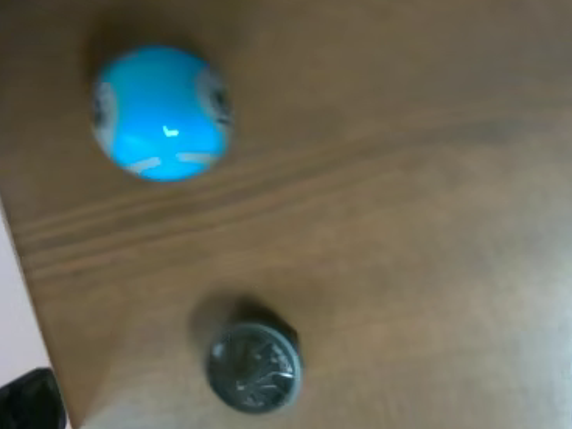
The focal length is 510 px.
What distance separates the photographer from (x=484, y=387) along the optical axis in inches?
10.39

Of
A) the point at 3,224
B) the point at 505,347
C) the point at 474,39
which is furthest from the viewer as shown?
the point at 3,224

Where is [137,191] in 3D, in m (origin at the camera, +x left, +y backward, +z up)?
(0.082, -0.282, 0.012)

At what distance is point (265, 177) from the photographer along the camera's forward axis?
0.27 metres

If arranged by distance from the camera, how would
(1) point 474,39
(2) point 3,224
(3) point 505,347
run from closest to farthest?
(1) point 474,39, (3) point 505,347, (2) point 3,224

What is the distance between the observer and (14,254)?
0.970 ft

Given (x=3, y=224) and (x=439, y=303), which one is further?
(x=3, y=224)

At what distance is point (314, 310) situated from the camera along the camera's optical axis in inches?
10.80

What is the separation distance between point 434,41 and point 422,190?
7.2 centimetres

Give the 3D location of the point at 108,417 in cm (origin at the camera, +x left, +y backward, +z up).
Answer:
(11.0, -31.5, -12.5)

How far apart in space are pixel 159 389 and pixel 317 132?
179 mm

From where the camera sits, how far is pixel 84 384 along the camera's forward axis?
31.4 cm

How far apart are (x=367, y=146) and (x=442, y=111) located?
4.0 cm

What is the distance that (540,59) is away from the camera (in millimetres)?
229

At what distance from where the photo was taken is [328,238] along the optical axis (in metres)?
0.27

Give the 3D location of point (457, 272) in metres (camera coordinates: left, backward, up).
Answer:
(-0.088, -0.255, -0.030)

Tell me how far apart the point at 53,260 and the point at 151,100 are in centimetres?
14.3

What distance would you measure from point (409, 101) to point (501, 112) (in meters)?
0.04

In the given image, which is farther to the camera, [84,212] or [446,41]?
[84,212]

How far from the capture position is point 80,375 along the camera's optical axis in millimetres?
314

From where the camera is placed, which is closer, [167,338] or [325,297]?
[325,297]

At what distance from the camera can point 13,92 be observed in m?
0.29

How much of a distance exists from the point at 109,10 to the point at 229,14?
0.214ft
